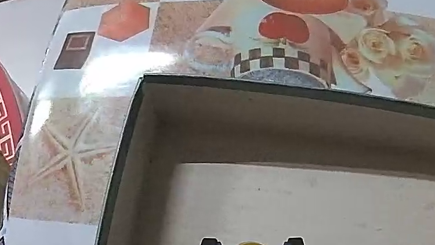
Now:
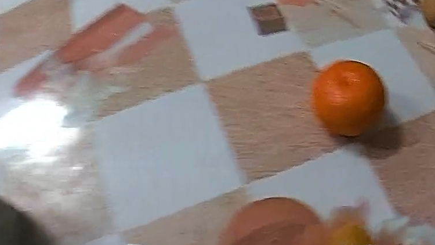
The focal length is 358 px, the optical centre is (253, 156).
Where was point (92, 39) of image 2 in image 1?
out of view
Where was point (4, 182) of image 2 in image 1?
out of view
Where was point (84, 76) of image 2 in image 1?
out of view
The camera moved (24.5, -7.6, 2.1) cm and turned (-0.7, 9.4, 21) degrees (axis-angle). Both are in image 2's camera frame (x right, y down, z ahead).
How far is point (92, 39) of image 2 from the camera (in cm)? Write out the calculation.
Same point in image 1: out of view, so can't triangulate
Estimated depth ~ 20.1 cm
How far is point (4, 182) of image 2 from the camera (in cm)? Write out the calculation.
Same point in image 1: out of view, so can't triangulate
Estimated depth ~ 16.6 cm
